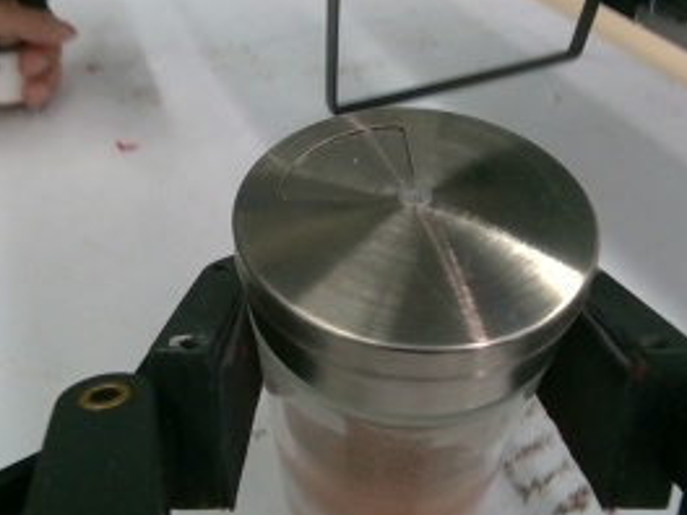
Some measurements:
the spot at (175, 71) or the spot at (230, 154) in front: the spot at (230, 154)
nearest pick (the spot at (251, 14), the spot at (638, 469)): the spot at (638, 469)
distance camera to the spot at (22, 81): 0.311 metres
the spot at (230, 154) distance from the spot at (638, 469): 0.276 metres
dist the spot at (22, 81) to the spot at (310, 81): 0.168 metres
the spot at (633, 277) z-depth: 0.261 metres
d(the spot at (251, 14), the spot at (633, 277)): 0.338 metres
